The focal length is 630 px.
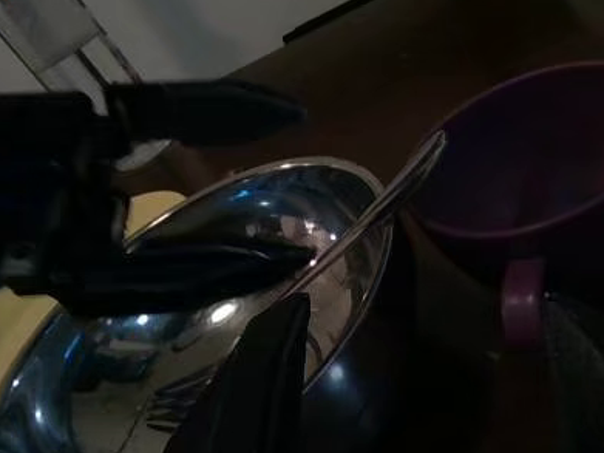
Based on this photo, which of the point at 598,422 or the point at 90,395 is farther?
the point at 90,395

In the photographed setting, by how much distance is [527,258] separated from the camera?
16.9 centimetres

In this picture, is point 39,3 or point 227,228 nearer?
point 227,228

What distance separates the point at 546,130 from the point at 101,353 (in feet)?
0.653

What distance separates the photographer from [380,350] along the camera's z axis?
0.592 feet

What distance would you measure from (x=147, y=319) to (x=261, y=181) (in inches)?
3.00

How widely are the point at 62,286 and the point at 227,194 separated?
0.081 m

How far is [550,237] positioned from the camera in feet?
0.534

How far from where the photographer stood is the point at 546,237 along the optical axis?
6.42 inches

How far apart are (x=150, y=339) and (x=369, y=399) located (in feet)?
0.409

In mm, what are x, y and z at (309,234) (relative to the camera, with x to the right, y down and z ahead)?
(4, 3, 253)

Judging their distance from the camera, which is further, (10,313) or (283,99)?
(10,313)

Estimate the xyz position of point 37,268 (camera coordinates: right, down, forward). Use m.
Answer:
(-0.083, 0.013, 0.207)

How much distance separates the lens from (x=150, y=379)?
26.4cm

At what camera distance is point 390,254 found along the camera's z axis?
0.186 metres

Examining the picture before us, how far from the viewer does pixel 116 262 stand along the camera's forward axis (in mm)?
221

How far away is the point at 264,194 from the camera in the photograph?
0.877 ft

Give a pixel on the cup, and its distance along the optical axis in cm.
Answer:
(556,163), 23.4 cm
